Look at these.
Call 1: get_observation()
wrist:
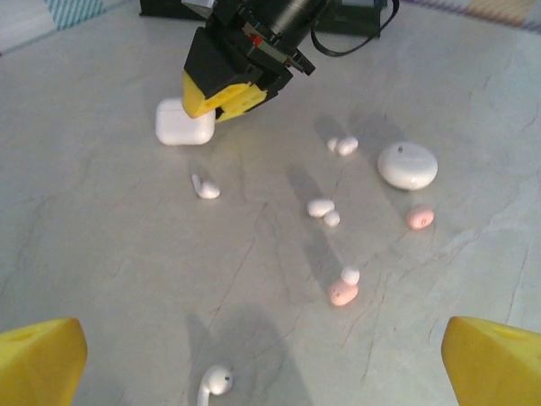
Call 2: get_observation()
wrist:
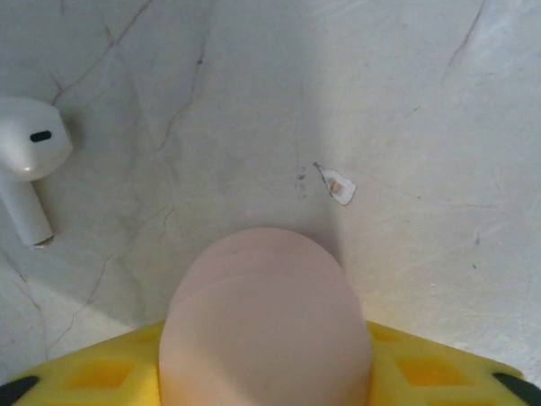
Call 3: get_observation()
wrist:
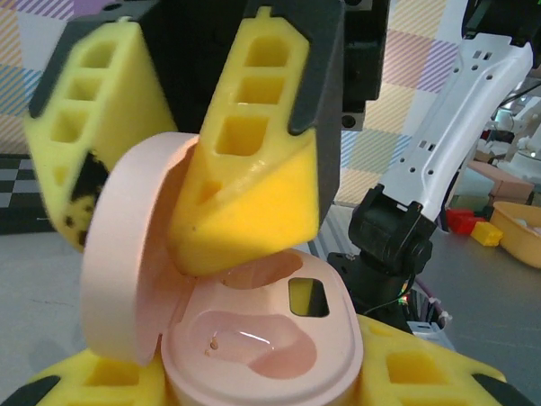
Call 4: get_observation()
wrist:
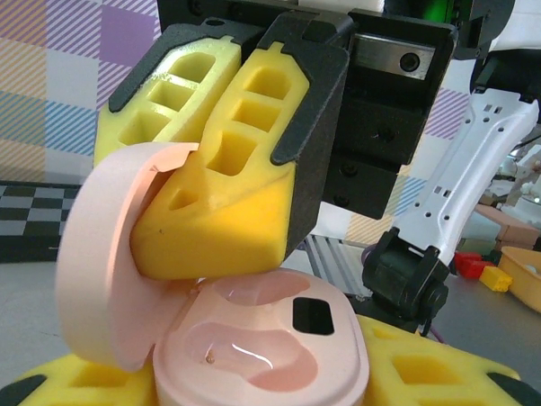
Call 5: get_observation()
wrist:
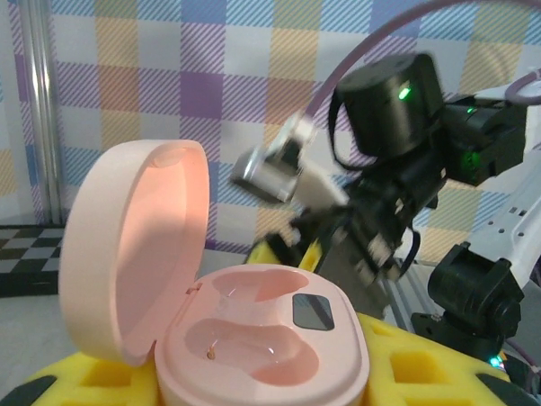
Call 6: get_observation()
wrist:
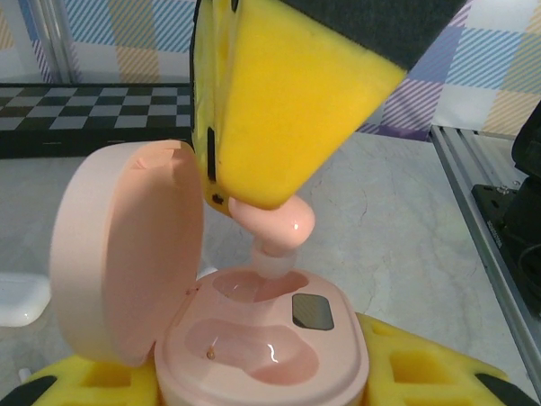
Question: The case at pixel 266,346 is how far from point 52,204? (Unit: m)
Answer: Straight line: 0.39 m.

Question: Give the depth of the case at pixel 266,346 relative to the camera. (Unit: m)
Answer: It's about 0.07 m away.

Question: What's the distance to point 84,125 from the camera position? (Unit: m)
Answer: That's 0.46 m.

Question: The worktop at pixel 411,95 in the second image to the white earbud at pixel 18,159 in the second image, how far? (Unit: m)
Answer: They're about 0.08 m apart.

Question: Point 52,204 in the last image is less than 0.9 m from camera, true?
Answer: yes

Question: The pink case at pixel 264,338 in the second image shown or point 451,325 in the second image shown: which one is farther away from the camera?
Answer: Point 451,325 in the second image shown is deeper.

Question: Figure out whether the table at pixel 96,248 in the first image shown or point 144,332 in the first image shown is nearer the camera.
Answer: That would be point 144,332 in the first image shown.

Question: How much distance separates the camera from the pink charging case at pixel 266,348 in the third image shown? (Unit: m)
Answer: That's 0.08 m.

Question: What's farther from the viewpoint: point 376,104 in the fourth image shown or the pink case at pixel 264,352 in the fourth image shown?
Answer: It would be point 376,104 in the fourth image shown.

